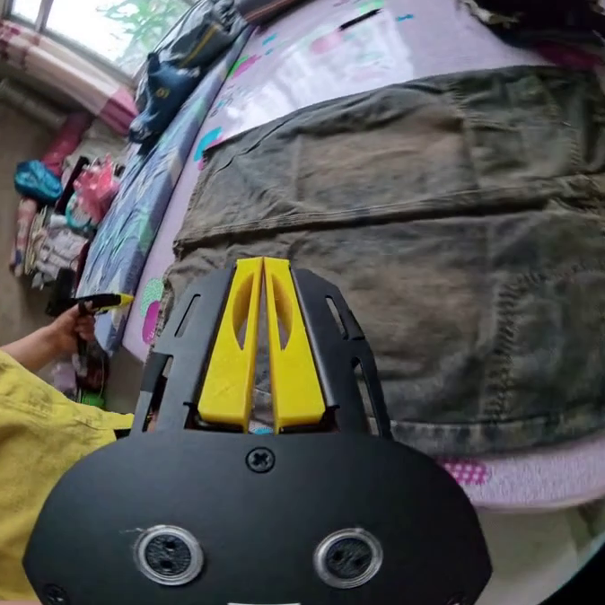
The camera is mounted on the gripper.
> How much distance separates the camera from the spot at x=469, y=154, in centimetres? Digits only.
24.3
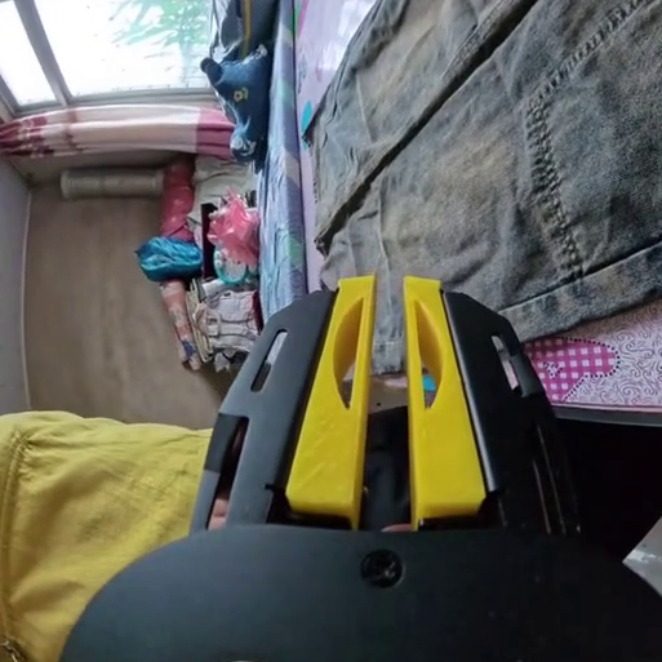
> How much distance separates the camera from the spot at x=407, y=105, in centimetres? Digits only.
38.3
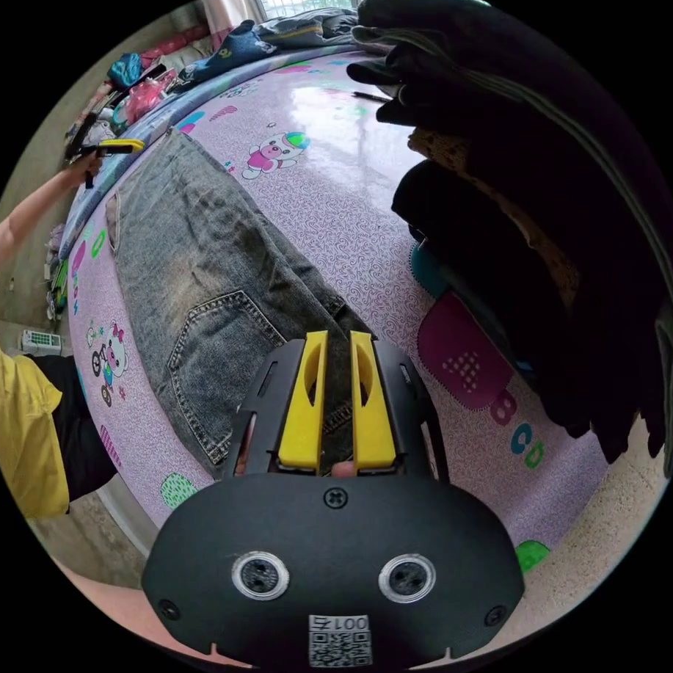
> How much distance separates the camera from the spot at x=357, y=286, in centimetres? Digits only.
21.2
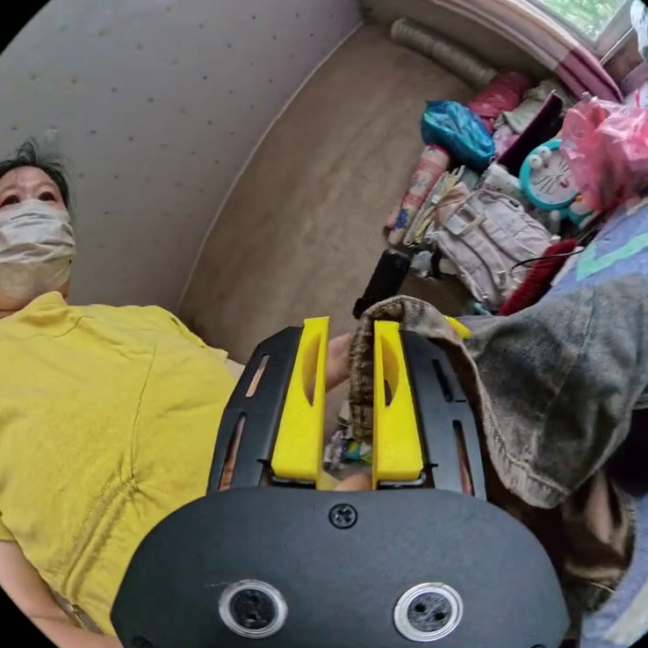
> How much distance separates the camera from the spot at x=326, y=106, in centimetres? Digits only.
166.8
